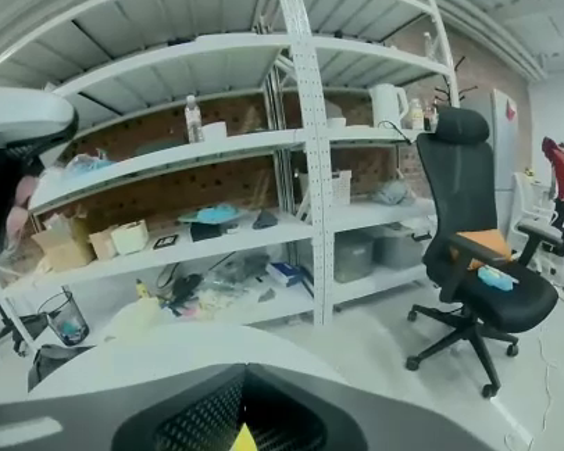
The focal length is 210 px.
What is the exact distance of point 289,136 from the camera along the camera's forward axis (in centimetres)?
84.0

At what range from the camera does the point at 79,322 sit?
0.793 m

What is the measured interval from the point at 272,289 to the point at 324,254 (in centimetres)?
39.5

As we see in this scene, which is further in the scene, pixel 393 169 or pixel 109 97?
pixel 393 169

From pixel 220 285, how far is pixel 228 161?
827 millimetres

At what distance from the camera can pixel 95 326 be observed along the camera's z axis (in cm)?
89.3

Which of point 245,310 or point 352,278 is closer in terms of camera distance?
point 245,310

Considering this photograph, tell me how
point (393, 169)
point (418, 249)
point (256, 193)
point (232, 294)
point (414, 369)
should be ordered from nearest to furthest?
point (414, 369), point (232, 294), point (418, 249), point (256, 193), point (393, 169)

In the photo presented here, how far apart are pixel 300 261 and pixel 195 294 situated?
810mm

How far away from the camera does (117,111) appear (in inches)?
39.53

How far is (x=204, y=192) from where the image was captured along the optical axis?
4.585 ft

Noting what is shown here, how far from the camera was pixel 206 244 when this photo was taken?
2.881 feet

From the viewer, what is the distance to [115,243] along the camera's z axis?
0.809m

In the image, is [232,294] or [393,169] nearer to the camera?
[232,294]

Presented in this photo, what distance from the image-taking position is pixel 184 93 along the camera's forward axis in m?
1.102

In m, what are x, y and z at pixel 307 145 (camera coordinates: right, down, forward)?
(0.109, -0.331, 0.865)

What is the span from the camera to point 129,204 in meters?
1.265

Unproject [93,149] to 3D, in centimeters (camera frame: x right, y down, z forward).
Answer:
(-128.4, -60.3, 111.8)

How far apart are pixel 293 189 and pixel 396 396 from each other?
1.324 metres

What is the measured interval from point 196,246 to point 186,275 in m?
0.658

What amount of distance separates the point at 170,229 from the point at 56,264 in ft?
2.277

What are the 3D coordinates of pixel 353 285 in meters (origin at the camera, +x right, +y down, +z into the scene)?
(0.423, 0.335, 1.177)

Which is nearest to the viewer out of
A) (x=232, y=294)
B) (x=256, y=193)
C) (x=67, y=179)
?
(x=67, y=179)
